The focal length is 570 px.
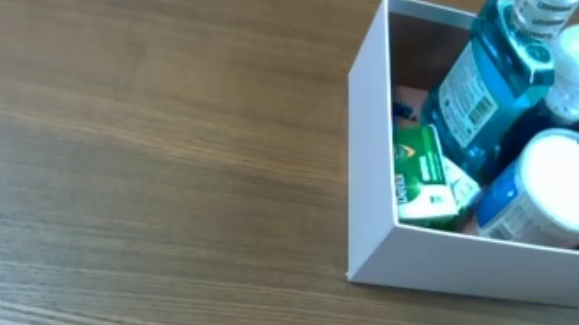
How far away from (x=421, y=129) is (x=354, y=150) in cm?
5.3

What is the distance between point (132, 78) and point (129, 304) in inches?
6.93

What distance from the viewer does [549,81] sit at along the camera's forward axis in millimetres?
349

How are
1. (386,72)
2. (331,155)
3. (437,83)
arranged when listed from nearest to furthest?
(386,72)
(331,155)
(437,83)

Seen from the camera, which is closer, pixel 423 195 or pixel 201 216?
pixel 423 195

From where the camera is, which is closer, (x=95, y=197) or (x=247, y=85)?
(x=95, y=197)

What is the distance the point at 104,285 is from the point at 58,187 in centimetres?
7.5

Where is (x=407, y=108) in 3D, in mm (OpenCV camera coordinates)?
(100, -46, 481)

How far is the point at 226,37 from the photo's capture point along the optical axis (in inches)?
19.08

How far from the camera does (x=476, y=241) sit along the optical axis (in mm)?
319

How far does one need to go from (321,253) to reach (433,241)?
0.314ft

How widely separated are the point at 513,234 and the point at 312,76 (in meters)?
0.21

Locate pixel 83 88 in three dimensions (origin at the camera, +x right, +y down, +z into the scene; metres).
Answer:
(-0.147, -0.053, 0.430)

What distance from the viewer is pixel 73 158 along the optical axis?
398 mm

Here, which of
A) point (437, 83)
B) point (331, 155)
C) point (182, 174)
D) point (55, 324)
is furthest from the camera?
point (437, 83)

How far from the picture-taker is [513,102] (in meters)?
0.36

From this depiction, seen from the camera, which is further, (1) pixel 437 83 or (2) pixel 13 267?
(1) pixel 437 83

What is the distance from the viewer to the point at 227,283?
0.37 metres

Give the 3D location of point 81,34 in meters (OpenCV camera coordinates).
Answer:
(-0.157, -0.097, 0.456)

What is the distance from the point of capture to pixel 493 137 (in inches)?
15.85

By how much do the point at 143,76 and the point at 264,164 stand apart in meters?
0.12

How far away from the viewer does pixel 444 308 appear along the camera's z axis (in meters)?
0.39

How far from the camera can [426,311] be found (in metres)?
0.39
